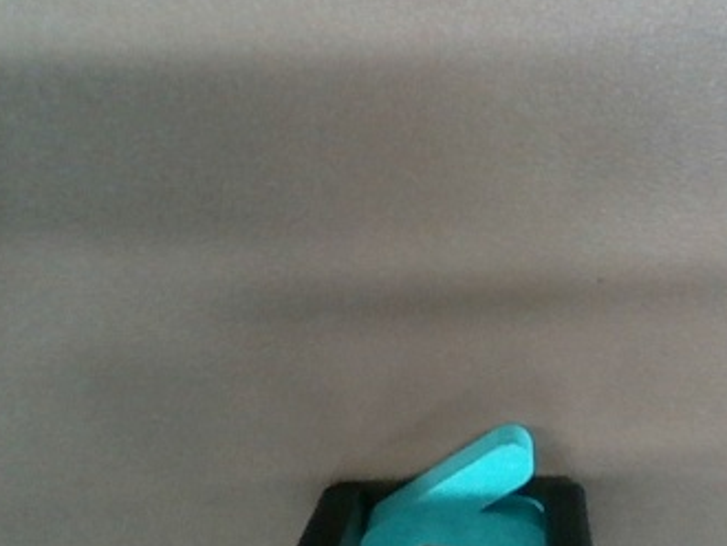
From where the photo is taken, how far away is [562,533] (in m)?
0.14

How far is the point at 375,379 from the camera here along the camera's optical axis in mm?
153

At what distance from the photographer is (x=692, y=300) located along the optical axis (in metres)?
0.14

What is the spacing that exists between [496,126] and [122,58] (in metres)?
0.06

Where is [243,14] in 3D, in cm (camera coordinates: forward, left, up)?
(13.6, 1.9, 4.1)

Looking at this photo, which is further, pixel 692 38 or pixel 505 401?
pixel 505 401

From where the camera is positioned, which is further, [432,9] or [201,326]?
[201,326]

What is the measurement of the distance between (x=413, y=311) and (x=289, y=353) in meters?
0.02

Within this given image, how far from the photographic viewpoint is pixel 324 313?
150 millimetres

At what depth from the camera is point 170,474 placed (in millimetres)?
162

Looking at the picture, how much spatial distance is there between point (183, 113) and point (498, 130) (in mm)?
51

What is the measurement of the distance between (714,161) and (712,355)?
35mm

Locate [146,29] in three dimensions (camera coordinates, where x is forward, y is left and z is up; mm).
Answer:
(139, 34, 38)

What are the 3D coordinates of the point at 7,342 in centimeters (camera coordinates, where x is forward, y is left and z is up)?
(15.7, 5.9, -1.1)

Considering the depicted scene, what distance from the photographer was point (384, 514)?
154mm

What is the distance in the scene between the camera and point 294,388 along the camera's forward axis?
15.5 centimetres

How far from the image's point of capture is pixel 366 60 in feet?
0.45

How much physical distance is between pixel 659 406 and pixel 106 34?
112mm

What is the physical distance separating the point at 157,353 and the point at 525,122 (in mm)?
74

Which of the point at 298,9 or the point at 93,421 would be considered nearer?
the point at 298,9

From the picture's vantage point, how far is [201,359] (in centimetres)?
15.5
